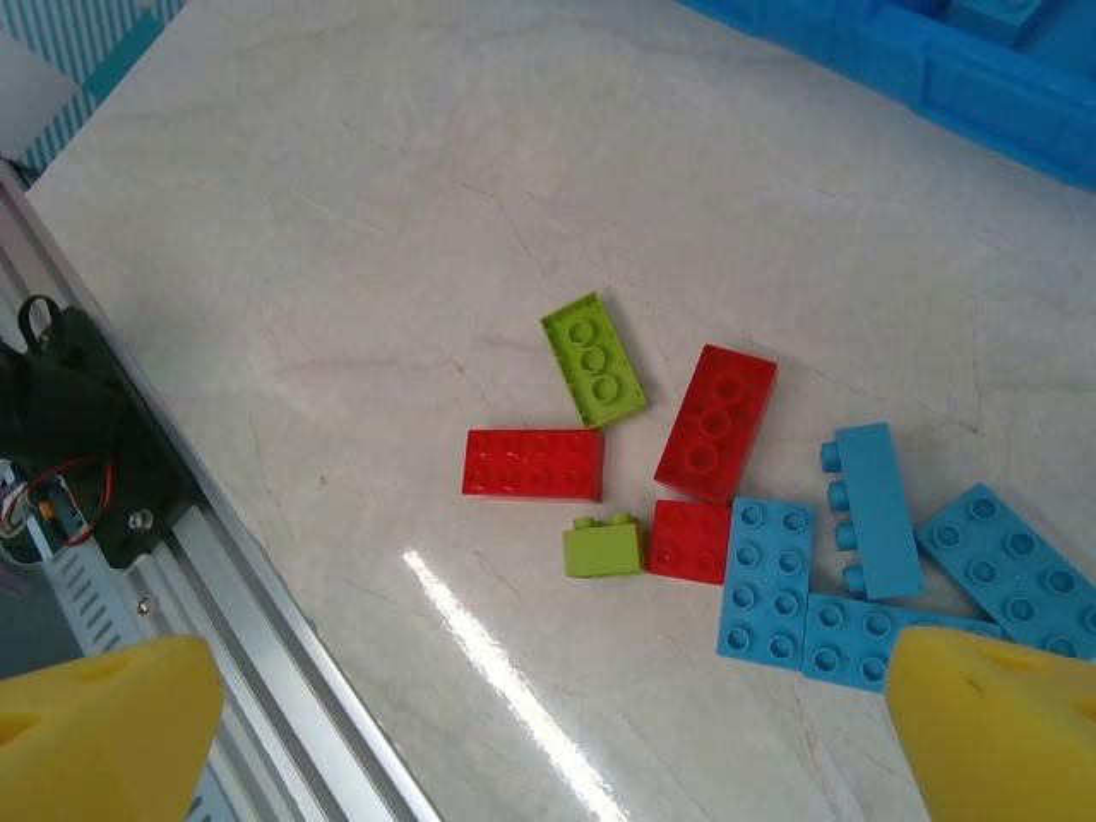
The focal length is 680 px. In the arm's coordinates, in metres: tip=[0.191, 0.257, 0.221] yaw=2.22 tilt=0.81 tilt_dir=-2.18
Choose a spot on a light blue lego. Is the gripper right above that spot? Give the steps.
Light blue lego: pixel (877, 530)
Going straight down, the gripper lands at: (702, 638)
Gap right in the picture: about 0.069 m
Gap up in the picture: about 0.038 m
Picture right, in the arm's axes = (cos(yaw), sin(yaw)) = (cos(2.22), sin(2.22)) = (-0.605, 0.797)
Picture up, in the arm's axes = (-sin(yaw), cos(yaw)) = (-0.797, -0.605)
Move = gap right * picture right + gap up * picture up = 0.069 * (-0.605, 0.797) + 0.038 * (-0.797, -0.605) = (-0.072, 0.032) m
Target = tip + move = (0.191, 0.257) + (-0.072, 0.032) = (0.119, 0.289) m
Distance to move = sqrt((-0.072)^2 + 0.032^2) = 0.079 m
Lined up (within 0.02 m)? 0.079 >= 0.02, so no
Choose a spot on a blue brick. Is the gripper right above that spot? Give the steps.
Blue brick: pixel (987, 548)
Going straight down, the gripper lands at: (702, 638)
Gap right in the picture: about 0.106 m
Gap up in the picture: about 0.030 m
Picture right, in the arm's axes = (cos(yaw), sin(yaw)) = (cos(2.22), sin(2.22)) = (-0.605, 0.797)
Picture up, in the arm's axes = (-sin(yaw), cos(yaw)) = (-0.797, -0.605)
Move = gap right * picture right + gap up * picture up = 0.106 * (-0.605, 0.797) + 0.030 * (-0.797, -0.605) = (-0.088, 0.066) m
Target = tip + move = (0.191, 0.257) + (-0.088, 0.066) = (0.103, 0.323) m
Distance to move = sqrt((-0.088)^2 + 0.066^2) = 0.110 m
Lined up (within 0.02 m)? 0.110 >= 0.02, so no
